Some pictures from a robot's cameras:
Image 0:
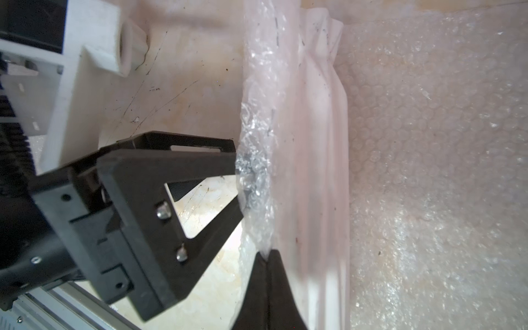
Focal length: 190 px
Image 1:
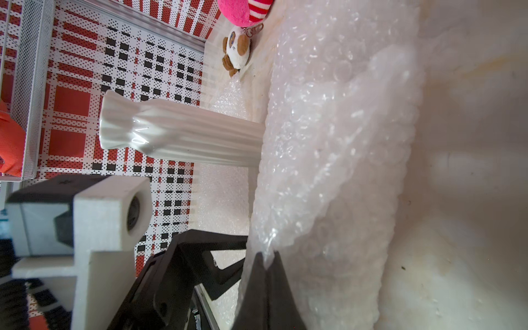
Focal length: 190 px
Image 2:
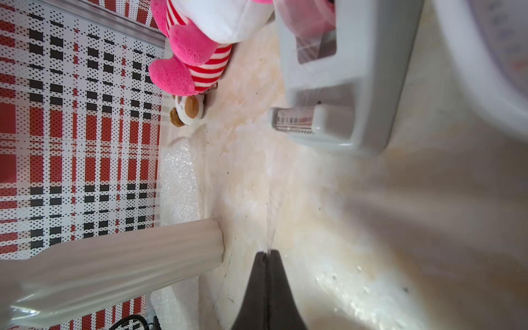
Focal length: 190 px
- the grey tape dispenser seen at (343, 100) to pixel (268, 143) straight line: 9.0 cm
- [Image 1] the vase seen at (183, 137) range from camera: 18.9 cm
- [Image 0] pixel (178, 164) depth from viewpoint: 8.4 cm
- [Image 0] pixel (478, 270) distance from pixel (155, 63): 38.9 cm
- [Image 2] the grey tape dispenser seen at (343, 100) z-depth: 8.1 cm
